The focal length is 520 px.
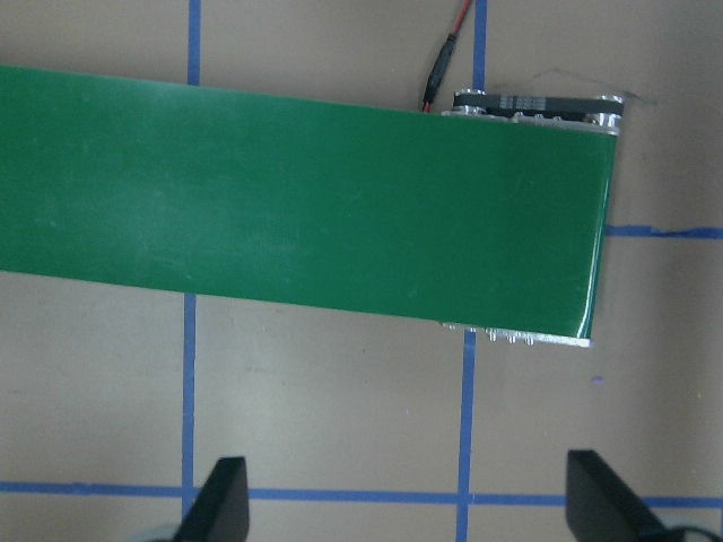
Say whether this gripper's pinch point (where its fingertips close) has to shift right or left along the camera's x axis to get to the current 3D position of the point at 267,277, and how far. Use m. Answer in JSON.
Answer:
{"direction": "left", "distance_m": 0.085}

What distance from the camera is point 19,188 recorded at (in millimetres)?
382

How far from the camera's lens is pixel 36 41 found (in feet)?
1.442

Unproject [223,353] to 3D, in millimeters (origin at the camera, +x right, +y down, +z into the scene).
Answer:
(-128, 76, 461)

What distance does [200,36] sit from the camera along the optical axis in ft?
1.450

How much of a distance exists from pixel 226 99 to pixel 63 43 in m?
0.181

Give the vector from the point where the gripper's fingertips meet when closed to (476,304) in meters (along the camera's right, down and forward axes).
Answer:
(0.069, -0.033, 0.227)

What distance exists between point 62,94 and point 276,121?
15.6cm

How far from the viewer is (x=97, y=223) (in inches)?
15.04

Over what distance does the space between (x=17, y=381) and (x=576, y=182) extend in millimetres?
496

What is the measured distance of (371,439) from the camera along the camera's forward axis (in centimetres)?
46.6

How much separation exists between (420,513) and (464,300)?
8.49 inches

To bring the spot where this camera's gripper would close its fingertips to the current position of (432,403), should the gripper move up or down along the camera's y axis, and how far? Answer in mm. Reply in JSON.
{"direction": "down", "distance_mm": 61}

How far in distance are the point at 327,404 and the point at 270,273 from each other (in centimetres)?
14.7

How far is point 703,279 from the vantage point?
461mm

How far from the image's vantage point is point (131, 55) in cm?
44.2

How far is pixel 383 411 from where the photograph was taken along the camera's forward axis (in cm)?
46.5

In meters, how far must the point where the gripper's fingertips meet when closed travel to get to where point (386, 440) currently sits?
0.321

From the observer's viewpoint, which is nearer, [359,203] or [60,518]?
[359,203]

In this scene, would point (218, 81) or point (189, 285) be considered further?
point (218, 81)

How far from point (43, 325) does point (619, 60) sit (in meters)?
0.551

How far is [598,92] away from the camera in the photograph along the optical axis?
0.450 meters

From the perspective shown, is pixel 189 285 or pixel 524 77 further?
pixel 524 77

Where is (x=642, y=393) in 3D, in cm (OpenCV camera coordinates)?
(24.5, 11.3, 46.6)

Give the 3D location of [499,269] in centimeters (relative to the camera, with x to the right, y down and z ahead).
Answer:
(9.7, 0.1, 38.7)
